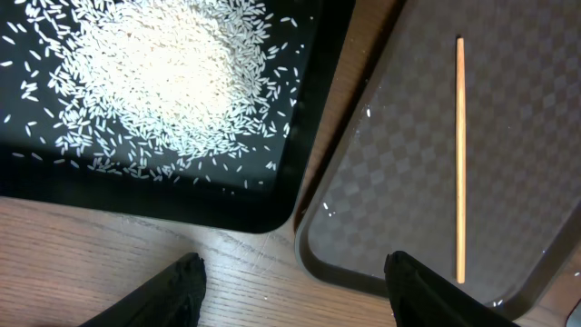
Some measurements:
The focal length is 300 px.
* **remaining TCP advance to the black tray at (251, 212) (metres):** 0.12
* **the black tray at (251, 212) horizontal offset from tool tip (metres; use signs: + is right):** -0.03
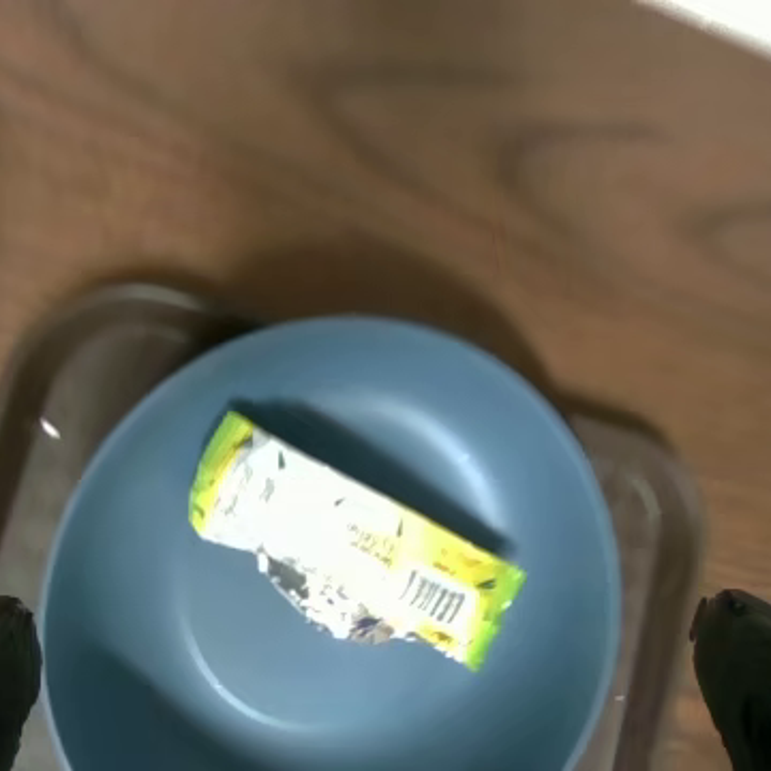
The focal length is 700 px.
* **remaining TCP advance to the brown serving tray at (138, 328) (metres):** 0.18
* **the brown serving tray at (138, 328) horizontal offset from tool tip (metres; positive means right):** -0.09
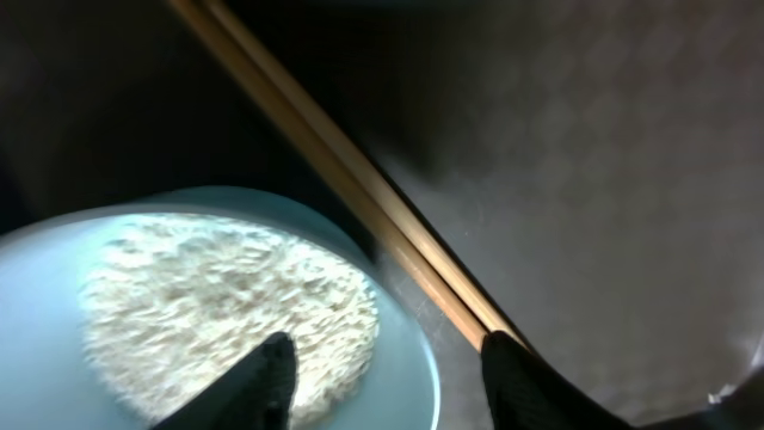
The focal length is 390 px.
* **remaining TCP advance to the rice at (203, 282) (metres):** 0.03
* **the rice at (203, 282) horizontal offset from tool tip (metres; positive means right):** -0.05
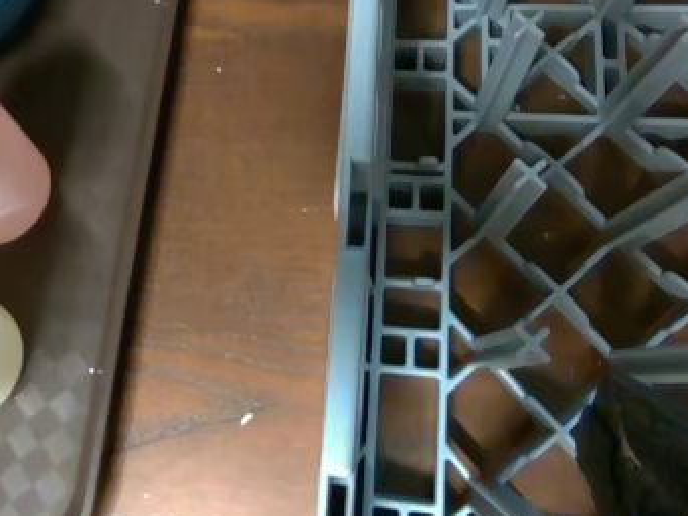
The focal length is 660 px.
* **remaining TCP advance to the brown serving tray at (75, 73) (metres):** 0.27
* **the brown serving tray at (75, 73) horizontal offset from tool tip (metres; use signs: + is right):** -0.09
